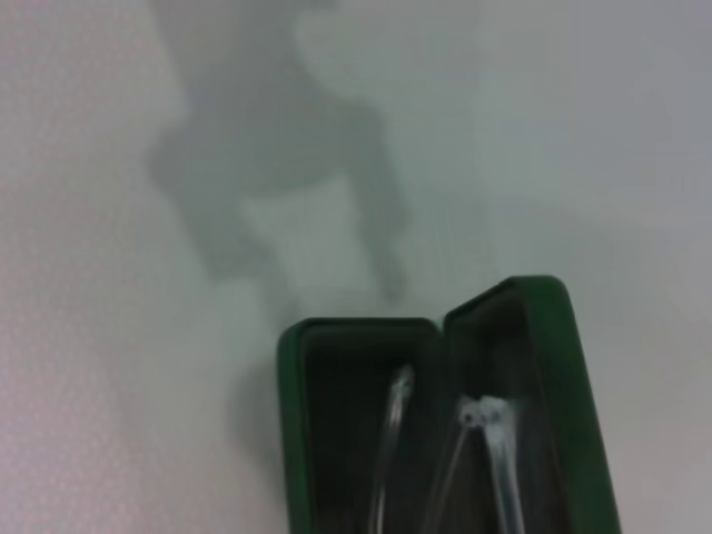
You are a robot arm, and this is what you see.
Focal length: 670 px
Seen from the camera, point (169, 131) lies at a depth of 0.267 meters.
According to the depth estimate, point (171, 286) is 0.252 meters from the camera.
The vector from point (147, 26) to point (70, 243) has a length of 0.098 meters.
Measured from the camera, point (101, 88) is 0.261 meters away.
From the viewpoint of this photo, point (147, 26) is 0.276 meters away.
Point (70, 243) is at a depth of 0.240 meters.
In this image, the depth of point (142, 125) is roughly 0.264 meters.
